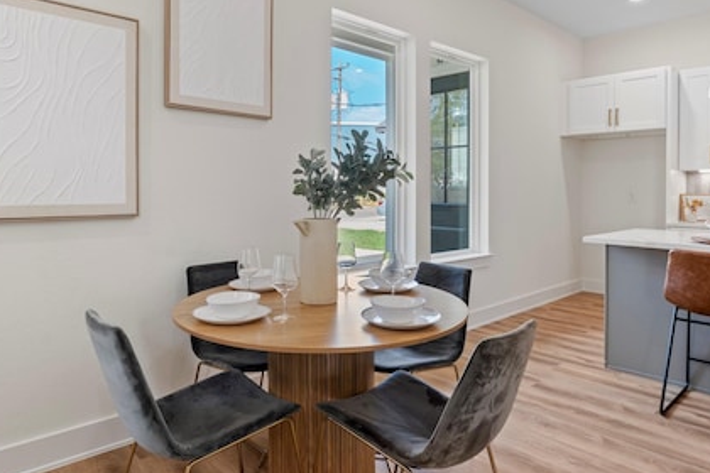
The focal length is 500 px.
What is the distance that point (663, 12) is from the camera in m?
4.93

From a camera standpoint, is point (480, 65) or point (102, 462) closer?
point (102, 462)

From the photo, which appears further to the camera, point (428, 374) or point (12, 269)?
point (428, 374)

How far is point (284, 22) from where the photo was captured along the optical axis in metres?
2.78

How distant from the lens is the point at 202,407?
1732 millimetres

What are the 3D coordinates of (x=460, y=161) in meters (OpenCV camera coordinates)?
(0.93, -0.69, 4.44)

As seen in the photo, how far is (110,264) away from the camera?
7.33ft

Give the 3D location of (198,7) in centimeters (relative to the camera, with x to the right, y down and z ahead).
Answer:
(-80, -116, 238)

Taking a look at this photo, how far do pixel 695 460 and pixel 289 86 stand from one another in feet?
8.88

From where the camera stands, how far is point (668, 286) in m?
2.82

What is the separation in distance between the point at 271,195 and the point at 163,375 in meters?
1.09

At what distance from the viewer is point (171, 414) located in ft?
5.54

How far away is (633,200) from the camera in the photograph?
554cm

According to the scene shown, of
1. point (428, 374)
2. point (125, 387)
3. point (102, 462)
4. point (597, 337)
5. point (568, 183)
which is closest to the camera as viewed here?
point (125, 387)

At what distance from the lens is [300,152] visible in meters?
2.94

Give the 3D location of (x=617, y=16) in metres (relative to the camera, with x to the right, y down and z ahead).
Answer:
(2.66, -2.25, 5.00)

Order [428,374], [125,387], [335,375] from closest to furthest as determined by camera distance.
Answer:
[125,387] → [335,375] → [428,374]

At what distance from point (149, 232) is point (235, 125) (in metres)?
0.73

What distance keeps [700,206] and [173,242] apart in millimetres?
4946

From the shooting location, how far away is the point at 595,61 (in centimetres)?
570

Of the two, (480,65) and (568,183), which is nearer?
(480,65)

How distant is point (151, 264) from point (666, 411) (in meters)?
2.82

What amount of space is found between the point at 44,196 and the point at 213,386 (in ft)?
3.50
